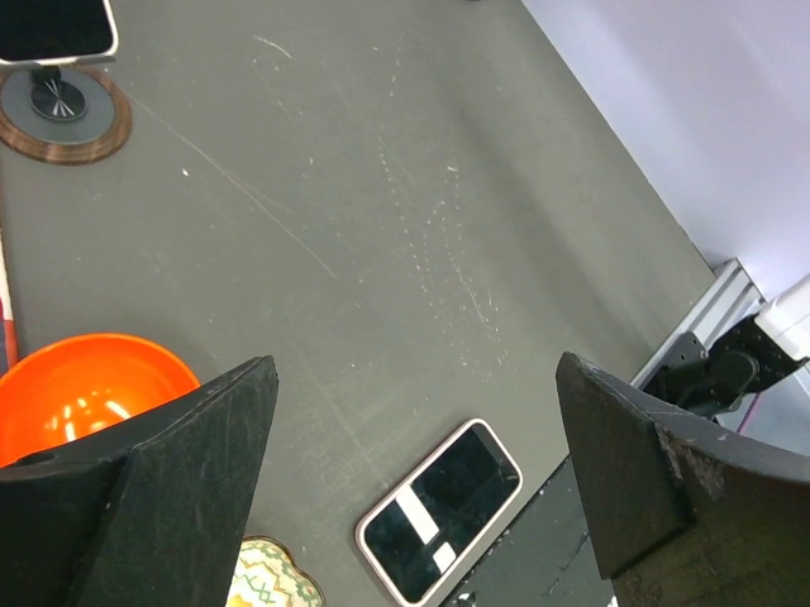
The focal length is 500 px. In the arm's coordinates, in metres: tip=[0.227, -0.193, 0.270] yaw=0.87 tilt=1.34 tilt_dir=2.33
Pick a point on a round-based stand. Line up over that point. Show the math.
Round-based stand: pixel (71, 119)
Where the gripper would land: (263, 466)
Error right in the picture ≈ -0.178 m
Error up in the picture ≈ 0.234 m
Picture right, in the arm's axes = (cos(yaw), sin(yaw)) = (cos(0.87), sin(0.87)) = (0.645, 0.764)
Picture up, in the arm's axes = (-sin(yaw), cos(yaw)) = (-0.764, 0.645)
Move = error right * picture right + error up * picture up = -0.178 * (0.645, 0.764) + 0.234 * (-0.764, 0.645) = (-0.294, 0.015) m
New position = tip + move = (0.227, -0.193) + (-0.294, 0.015) = (-0.067, -0.178) m
Distance to move = sqrt((-0.294)^2 + 0.015^2) = 0.294 m
Already lined up (within 0.02 m)? 0.294 >= 0.02, so no
